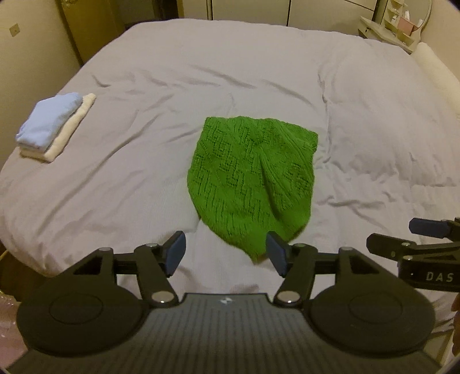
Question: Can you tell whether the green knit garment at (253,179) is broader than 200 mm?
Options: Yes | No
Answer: Yes

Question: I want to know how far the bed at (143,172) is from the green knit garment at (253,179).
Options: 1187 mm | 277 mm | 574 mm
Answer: 277 mm

